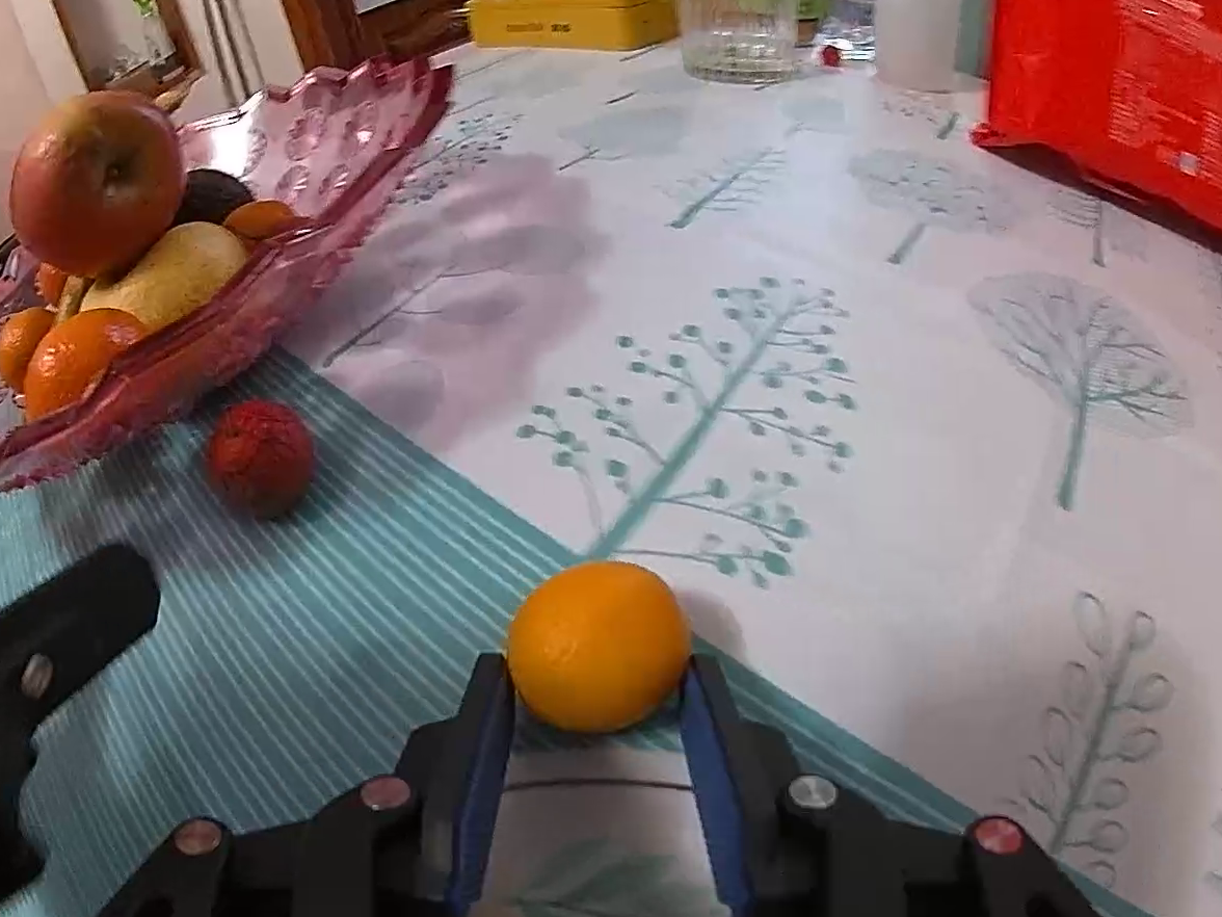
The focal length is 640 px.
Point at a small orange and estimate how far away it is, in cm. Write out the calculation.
Pixel: (599, 642)
Opposite edges: (511, 677), (687, 619)
Apparent size = √((687 − 511)² + (677 − 619)²) = 185 px
Real size ≈ 3.4 cm
Distance from the camera = focal length × real size ÷ apparent size = 640 × 3.4 ÷ 185 = 11.8 cm
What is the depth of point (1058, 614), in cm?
12.4
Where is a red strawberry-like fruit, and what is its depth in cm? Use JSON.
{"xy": [258, 455], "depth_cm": 15.1}
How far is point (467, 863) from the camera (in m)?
0.071
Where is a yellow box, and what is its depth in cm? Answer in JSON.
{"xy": [574, 14], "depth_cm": 39.2}
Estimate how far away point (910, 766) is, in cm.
11.2
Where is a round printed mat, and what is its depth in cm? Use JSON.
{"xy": [615, 912], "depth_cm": 10.4}
